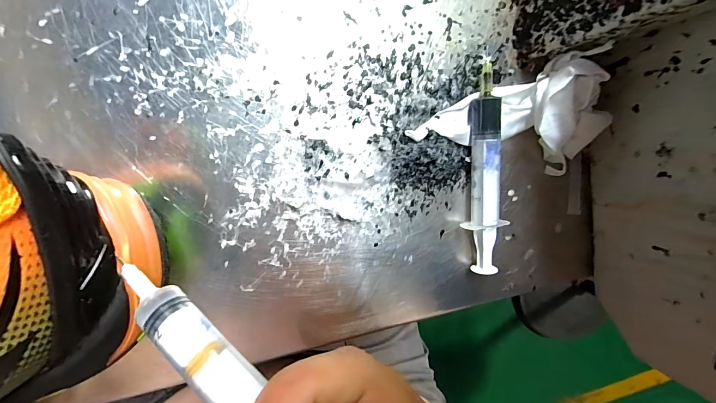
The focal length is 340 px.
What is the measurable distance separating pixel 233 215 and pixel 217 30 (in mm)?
101

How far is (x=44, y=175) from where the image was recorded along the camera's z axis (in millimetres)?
103

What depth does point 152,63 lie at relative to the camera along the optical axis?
0.18m

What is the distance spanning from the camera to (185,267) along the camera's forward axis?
21.8cm

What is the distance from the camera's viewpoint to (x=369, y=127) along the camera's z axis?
0.673 feet

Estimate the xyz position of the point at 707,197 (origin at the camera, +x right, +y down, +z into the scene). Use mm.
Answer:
(168, -2, 166)

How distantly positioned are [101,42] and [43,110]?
4.5cm

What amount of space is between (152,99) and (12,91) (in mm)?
64

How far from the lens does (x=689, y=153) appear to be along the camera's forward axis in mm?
170

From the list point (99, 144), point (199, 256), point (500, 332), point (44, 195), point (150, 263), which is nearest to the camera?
point (44, 195)

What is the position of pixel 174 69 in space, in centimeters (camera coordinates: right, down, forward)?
(-9.8, -7.0, 18.3)

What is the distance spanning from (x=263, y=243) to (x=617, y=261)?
0.744ft

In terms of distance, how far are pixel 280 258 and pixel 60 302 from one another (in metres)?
0.11

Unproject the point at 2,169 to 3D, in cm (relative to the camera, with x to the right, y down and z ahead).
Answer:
(-9.5, -0.9, 9.2)

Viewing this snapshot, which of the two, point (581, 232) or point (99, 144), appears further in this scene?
point (581, 232)

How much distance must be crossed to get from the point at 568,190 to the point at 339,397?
8.22 inches

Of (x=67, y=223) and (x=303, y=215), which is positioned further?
(x=303, y=215)

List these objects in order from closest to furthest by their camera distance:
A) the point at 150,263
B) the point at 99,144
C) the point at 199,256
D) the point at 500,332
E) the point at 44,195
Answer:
the point at 44,195 → the point at 150,263 → the point at 99,144 → the point at 199,256 → the point at 500,332

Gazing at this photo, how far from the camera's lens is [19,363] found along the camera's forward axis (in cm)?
11.7

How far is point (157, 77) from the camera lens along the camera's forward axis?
7.18 inches

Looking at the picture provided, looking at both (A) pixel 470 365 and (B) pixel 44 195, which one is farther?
(A) pixel 470 365

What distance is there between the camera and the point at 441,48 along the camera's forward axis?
0.20 meters

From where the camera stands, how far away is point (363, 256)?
0.714 ft
